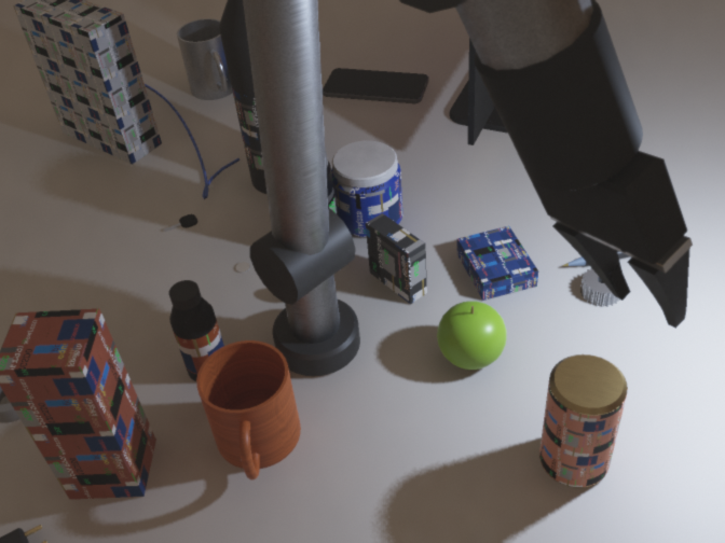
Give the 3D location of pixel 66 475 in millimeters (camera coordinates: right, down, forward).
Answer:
(-277, 191, 771)

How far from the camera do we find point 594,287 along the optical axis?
923mm

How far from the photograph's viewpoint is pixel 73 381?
67.4 cm

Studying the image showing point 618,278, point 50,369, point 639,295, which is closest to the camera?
point 618,278

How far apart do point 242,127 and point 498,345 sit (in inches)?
17.89

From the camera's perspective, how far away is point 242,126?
106.5 centimetres

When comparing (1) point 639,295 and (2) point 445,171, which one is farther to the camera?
(2) point 445,171

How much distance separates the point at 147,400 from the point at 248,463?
194mm

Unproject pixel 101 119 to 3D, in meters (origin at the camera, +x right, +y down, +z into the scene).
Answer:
(-0.369, -0.216, 1.169)

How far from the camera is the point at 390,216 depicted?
1.02 m

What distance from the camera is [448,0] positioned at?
1.076 feet

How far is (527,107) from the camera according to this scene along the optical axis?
0.38 m

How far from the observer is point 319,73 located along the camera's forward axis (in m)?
0.66

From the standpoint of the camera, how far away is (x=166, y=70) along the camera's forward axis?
1.39 meters

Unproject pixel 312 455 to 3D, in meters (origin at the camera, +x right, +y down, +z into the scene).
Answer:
(-0.050, 0.183, 0.817)

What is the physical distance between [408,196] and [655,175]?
2.309 ft

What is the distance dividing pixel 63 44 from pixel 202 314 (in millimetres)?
503

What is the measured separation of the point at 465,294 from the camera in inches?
37.78

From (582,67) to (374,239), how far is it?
58.8 cm

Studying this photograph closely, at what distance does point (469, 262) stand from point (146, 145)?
1.750ft

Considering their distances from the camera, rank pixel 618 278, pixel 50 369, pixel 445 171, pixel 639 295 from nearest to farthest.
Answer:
1. pixel 618 278
2. pixel 50 369
3. pixel 639 295
4. pixel 445 171
